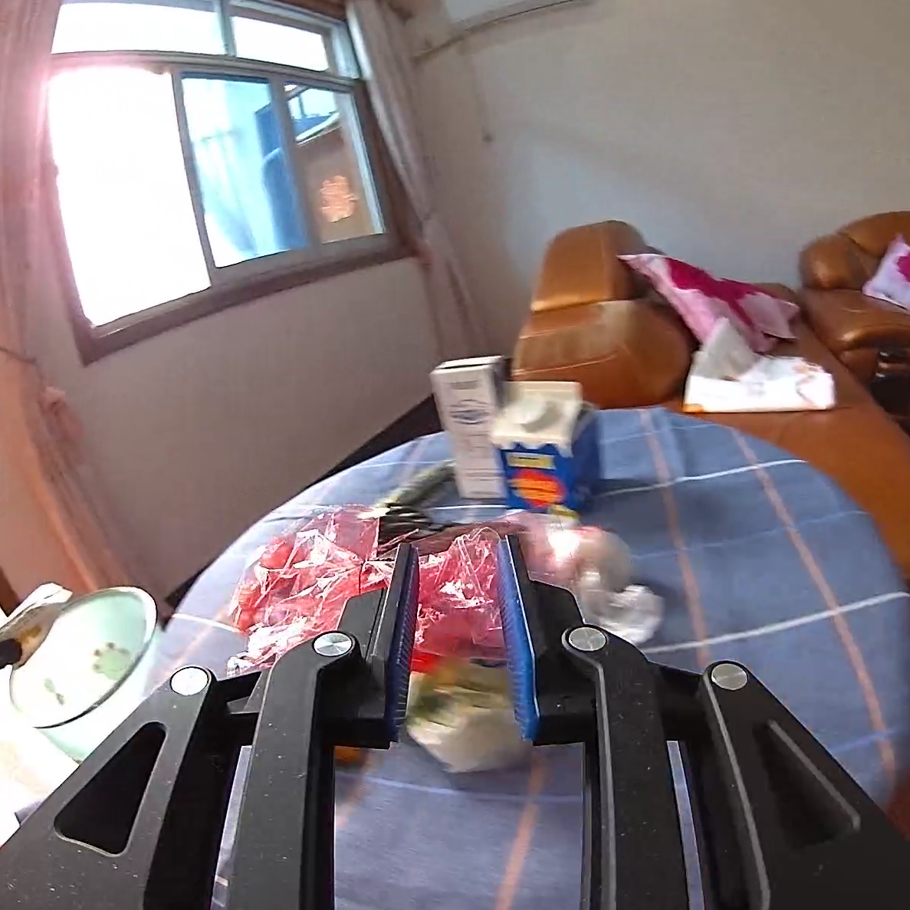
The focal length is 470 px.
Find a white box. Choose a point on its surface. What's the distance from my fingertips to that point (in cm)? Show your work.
Where the fingertips would meet: pixel (454, 565), depth ≈ 12.9 cm
White box: pixel (468, 387), depth ≈ 41.3 cm
Forward = object depth - fingertip depth = 41.3 - 12.9 = 28.4 cm
Right of the fingertips ≈ 1.4 cm
Down from the fingertips ≈ -7.8 cm
Distance = √(forward² + right² + down²) = √(28.4² + 1.4² + (-7.8)²) = 29.5 cm
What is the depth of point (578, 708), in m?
0.064
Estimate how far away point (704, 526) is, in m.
0.322
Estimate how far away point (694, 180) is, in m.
1.948
